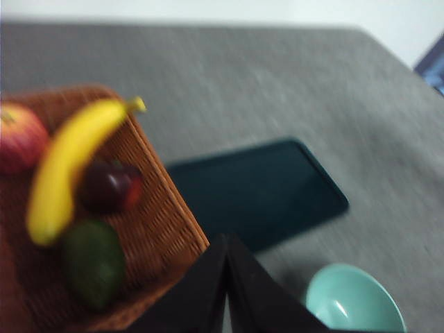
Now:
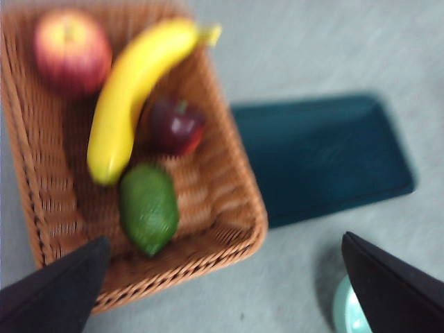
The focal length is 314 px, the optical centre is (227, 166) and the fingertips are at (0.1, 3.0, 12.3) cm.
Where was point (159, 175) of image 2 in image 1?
[102, 227]
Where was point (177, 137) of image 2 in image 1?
[116, 192]
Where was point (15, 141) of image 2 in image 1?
out of view
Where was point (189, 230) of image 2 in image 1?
[141, 280]
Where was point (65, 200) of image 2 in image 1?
[5, 276]
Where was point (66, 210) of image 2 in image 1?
[6, 286]
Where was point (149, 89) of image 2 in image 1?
[86, 157]
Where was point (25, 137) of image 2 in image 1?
out of view
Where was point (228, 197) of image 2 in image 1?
[174, 240]
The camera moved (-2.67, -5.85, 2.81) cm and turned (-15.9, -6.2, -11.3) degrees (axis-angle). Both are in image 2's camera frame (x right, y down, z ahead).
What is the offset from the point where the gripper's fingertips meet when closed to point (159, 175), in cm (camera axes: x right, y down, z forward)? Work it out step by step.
Match in image 1: (102, 227)
Lens distortion: small
Without the rotation = (102, 227) rotated by (15.9, 6.2, 11.3) degrees = (140, 118)
Shift in y = 118 - 175 = -57 px
Pixels from centre = 118 - 166 = -48 px
Depth = (focal length · move down - pixels from centre · move ahead) / shift = (314 · (-5.85) - (-48) · 2.81) / (-57) = (-1836.9 - (-134.88)) / (-57) = -1702.02 / (-57) = 29.9 cm
Right of the camera = (x - centre x) · depth / focal length = (159 - 227) · 29.9 / 314 = -6.5 cm
Down from the camera = (y - centre y) · depth / focal length = (175 - 166) · 29.9 / 314 = 0.9 cm
Offset = (right, down, depth) - fingertips = (-6.5, 0.9, 29.9) - (0.1, 3.0, 12.3) = (-6.6, -2.1, 17.6) cm
Between the fingers? no
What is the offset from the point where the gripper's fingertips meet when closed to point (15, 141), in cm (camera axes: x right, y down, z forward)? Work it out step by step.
Match in image 1: out of view, so can't triangulate
Depth ≈ 26.4 cm
Right of the camera ≈ -17.6 cm
Down from the camera ≈ -2.1 cm
Offset = (right, down, depth) - fingertips = (-17.6, -2.1, 26.4) - (0.1, 3.0, 12.3) = (-17.7, -5.1, 14.1) cm
Between the fingers? no
